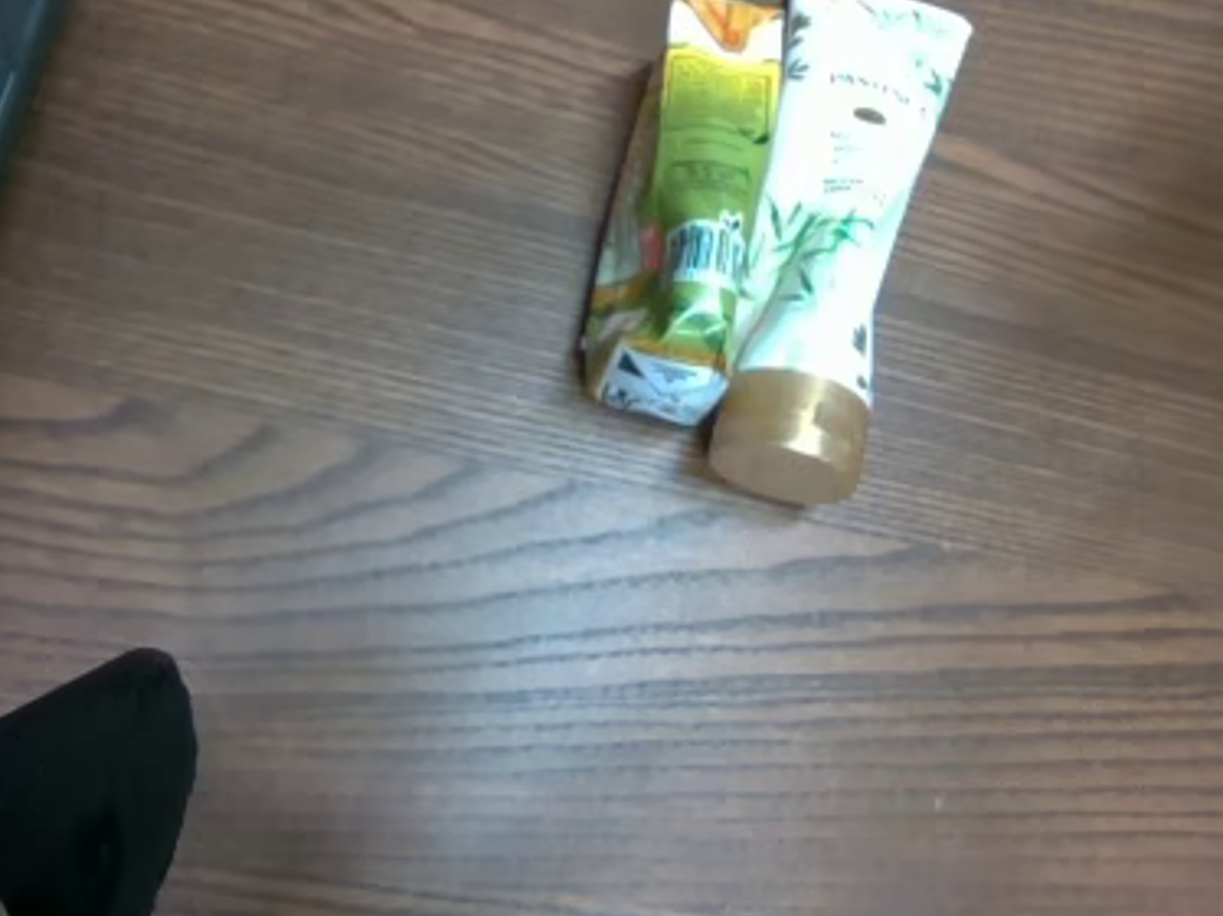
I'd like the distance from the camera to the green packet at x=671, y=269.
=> 310mm.
